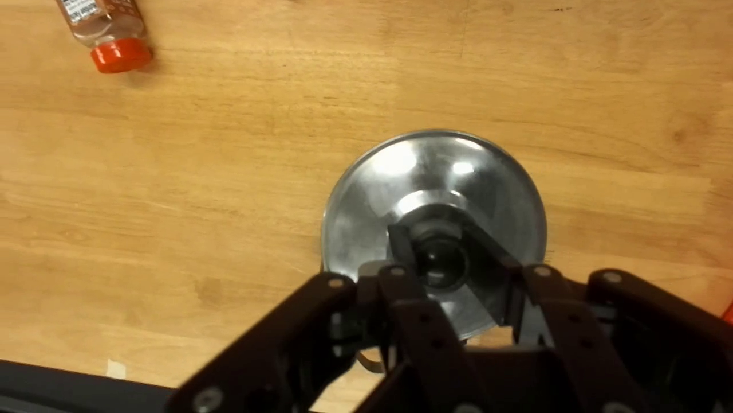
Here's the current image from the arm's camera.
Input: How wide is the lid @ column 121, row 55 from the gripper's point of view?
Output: About 2.8 centimetres.
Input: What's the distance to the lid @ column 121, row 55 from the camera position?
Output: About 34.6 centimetres.
